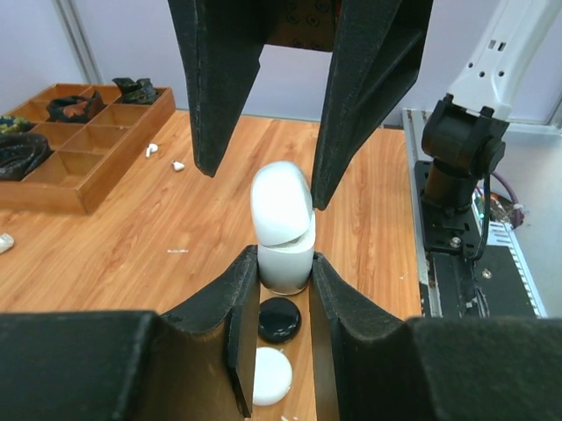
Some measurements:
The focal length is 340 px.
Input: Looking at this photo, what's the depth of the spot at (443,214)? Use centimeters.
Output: Approximately 46.6 cm.
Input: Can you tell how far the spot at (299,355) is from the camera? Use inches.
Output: 13.0 in from the camera.
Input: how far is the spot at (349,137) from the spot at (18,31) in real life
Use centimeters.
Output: 80.3 cm or so.
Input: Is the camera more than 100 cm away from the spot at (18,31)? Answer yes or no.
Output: no
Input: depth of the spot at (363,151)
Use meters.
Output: It's roughly 0.607 m from the lens.
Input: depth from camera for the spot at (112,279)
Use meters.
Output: Looks like 0.398 m.
